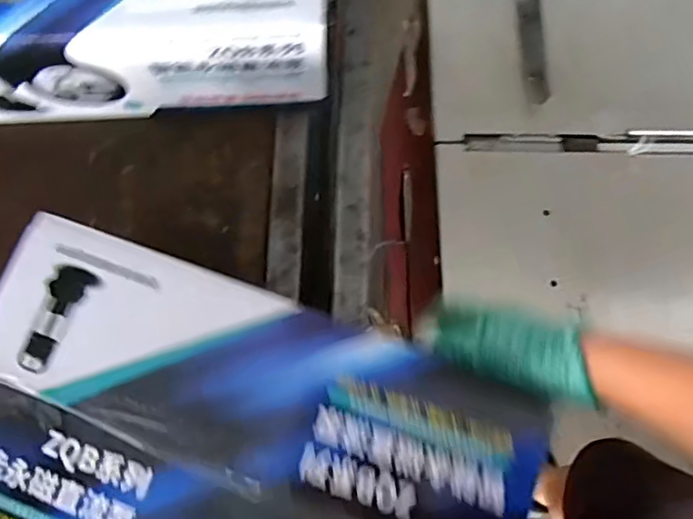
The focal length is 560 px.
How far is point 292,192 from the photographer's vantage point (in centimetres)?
59.0

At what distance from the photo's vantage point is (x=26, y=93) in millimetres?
527

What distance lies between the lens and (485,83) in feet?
2.20

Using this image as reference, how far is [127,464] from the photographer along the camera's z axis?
1.259 ft

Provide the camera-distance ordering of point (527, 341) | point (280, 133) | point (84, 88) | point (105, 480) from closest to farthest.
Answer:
1. point (105, 480)
2. point (527, 341)
3. point (84, 88)
4. point (280, 133)

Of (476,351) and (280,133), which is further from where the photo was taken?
(280,133)

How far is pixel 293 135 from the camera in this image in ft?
1.96

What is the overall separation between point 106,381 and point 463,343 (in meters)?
0.26

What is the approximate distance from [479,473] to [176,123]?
1.462ft

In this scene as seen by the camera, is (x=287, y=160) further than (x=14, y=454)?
Yes

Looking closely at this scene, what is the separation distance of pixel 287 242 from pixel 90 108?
0.830ft

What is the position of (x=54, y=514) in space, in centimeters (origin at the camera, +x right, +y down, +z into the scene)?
(-19.3, 16.6, 38.0)

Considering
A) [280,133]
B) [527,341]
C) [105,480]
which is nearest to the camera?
[105,480]

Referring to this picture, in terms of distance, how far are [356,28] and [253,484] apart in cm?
49.7

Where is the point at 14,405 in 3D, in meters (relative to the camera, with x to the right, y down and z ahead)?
(-0.225, 0.097, 0.382)

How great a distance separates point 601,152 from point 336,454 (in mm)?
485

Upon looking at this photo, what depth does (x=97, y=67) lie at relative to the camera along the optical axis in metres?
0.47

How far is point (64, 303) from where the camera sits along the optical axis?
395mm

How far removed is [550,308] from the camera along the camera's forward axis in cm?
62.5

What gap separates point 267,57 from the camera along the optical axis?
480mm

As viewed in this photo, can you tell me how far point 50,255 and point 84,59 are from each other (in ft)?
0.59

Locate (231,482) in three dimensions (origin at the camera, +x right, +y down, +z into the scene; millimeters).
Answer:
(-76, 143, 381)

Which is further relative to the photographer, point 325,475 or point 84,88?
point 84,88
